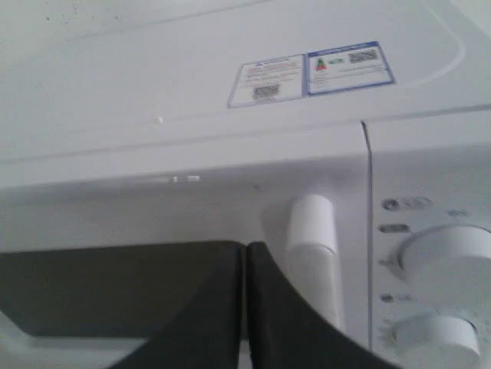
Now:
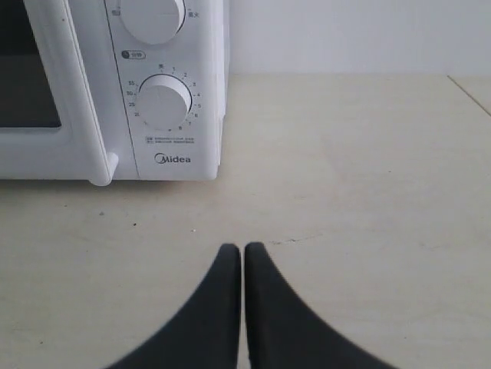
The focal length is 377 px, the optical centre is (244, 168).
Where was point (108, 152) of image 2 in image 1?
out of view
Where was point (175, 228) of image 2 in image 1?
out of view
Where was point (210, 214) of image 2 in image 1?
out of view
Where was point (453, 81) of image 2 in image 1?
out of view
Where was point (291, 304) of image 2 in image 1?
on the gripper
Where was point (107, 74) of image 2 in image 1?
[351, 309]
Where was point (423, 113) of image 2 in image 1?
out of view
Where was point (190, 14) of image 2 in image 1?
out of view
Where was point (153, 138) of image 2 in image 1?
out of view
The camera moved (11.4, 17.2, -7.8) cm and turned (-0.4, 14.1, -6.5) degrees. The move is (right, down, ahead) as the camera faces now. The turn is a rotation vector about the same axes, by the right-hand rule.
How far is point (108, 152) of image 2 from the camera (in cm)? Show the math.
Same point in image 1: out of view, so can't triangulate
Depth by eye: about 37.8 cm
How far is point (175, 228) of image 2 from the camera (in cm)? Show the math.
Same point in image 1: out of view, so can't triangulate
Depth by eye: about 36.4 cm
